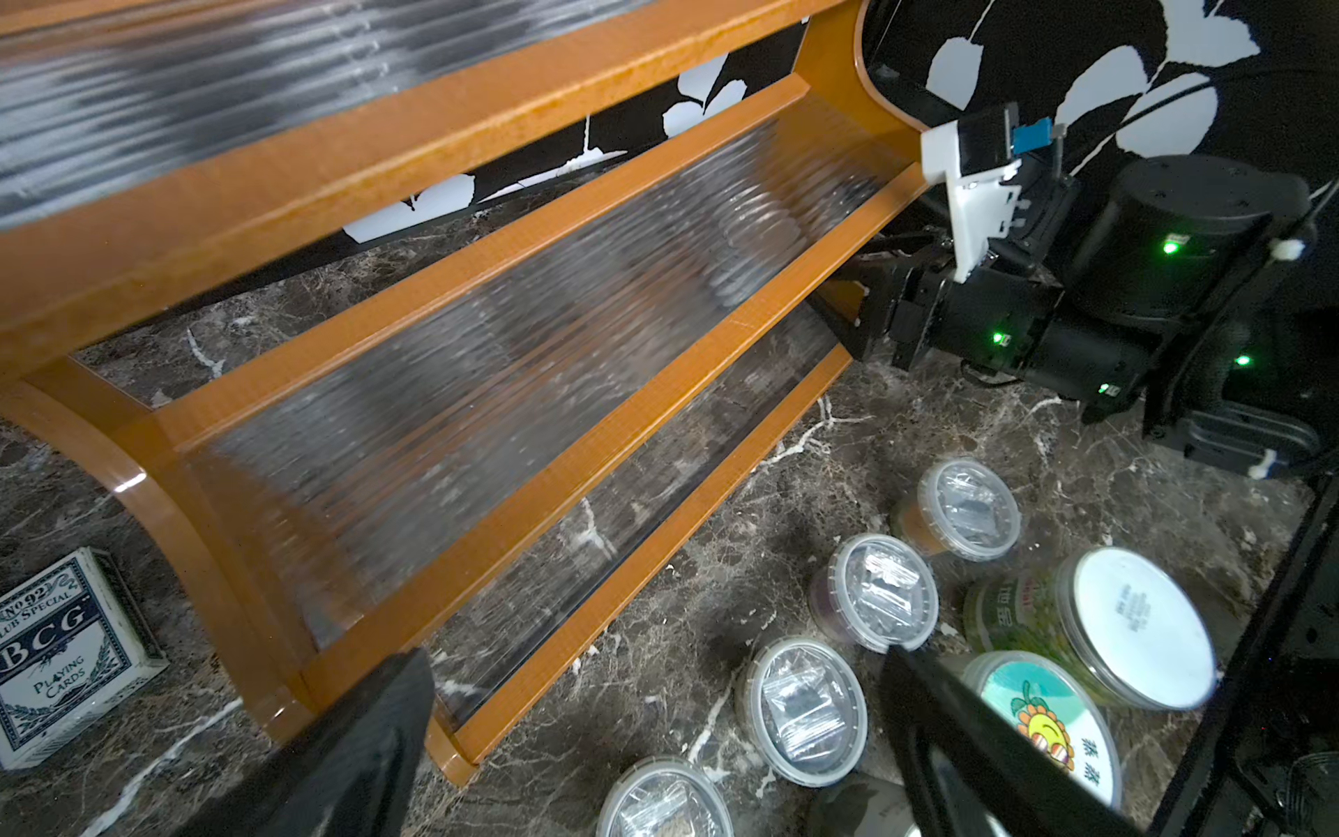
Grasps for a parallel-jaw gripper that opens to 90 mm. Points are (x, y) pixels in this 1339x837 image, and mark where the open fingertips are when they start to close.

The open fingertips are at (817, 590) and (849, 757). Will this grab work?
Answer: No

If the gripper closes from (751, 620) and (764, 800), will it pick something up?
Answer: Yes

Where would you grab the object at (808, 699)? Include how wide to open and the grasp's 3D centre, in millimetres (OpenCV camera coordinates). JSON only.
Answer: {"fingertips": [[782, 624], [789, 801]], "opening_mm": 90, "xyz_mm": [80, 176, 294]}

